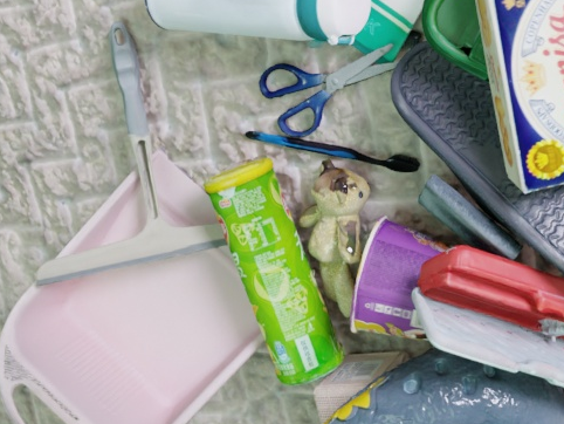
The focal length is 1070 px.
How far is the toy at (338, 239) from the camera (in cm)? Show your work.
Edges: (328, 160), (348, 317)
Physical size across the line of sight ≈ 15.3 cm
Size in the image = √((348 - 328)² + (317 - 160)²) = 158 px
Depth = focal length · physical size / size in the image = 1070 · 15.3 / 158 = 103.6 cm
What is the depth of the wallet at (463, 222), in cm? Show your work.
Edges: (424, 183), (514, 260)
Physical size across the line of sight ≈ 10.4 cm
Size in the image = √((514 - 424)² + (260 - 183)²) = 118 px
Depth = focal length · physical size / size in the image = 1070 · 10.4 / 118 = 94.3 cm
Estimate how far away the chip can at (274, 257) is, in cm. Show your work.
Edges: (234, 167), (314, 380)
Physical size across the line of sight ≈ 22.2 cm
Size in the image = √((314 - 234)² + (380 - 167)²) = 228 px
Depth = focal length · physical size / size in the image = 1070 · 22.2 / 228 = 104.2 cm
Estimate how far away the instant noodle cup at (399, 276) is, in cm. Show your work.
Edges: (402, 225), (376, 333)
Physical size across the line of sight ≈ 10.2 cm
Size in the image = √((402 - 376)² + (333 - 225)²) = 111 px
Depth = focal length · physical size / size in the image = 1070 · 10.2 / 111 = 98.3 cm
